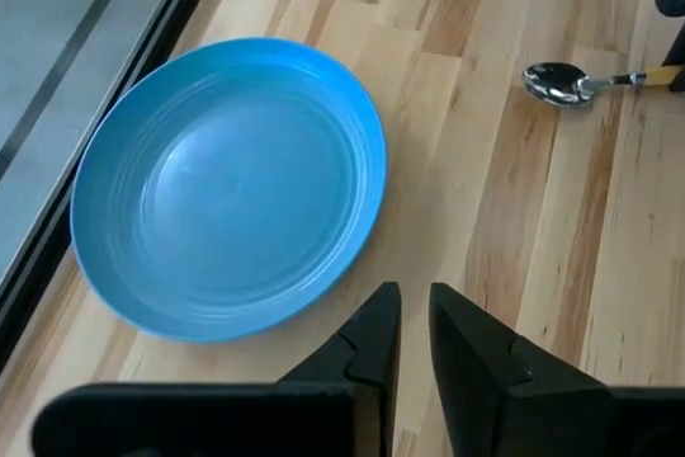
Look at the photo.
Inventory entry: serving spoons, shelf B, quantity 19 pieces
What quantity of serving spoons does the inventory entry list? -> The entry lists 19 pieces.
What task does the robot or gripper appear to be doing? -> Possibly tableware handling
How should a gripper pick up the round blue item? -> Grip it gently by the rim and keep it level while lifting.
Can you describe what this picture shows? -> A dark two-fingered gripper is over a striped wooden surface with a blue plate on it, and a shiny metal spoon is near the upper right.
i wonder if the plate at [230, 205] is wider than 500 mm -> No
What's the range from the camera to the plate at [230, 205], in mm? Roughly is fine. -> 330 mm.
